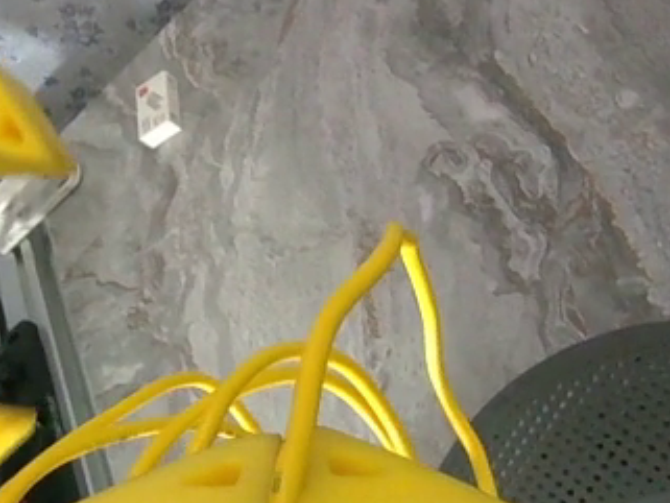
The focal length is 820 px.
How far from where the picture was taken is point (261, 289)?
496 millimetres

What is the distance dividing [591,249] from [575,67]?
0.104m

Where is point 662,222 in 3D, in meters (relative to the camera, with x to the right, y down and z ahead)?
(0.146, -0.014, 0.377)

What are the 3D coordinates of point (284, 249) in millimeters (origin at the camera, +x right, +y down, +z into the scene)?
(-31, -2, 497)

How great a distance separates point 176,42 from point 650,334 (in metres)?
0.473

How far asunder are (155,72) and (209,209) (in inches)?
6.64

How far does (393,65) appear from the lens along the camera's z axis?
50.5cm

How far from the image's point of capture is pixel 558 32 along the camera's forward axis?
0.446 meters

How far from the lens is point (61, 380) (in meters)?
0.568

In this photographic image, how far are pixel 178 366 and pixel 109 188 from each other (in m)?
0.183

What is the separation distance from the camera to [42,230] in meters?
0.653

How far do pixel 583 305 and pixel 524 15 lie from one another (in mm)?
178

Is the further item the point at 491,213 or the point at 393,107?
the point at 393,107

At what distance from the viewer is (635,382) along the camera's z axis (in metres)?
0.291

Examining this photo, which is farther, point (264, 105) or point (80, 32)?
point (80, 32)

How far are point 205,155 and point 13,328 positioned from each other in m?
0.202

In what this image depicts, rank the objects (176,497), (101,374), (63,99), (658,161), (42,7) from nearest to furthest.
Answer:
(176,497) → (658,161) → (101,374) → (42,7) → (63,99)

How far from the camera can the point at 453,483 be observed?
8.0cm

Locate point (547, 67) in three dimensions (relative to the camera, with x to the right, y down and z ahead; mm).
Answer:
(114, -99, 441)

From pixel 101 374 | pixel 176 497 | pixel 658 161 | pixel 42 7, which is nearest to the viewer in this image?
pixel 176 497

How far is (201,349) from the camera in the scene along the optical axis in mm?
504

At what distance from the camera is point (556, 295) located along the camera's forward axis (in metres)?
0.392

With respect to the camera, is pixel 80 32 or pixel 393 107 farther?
pixel 80 32
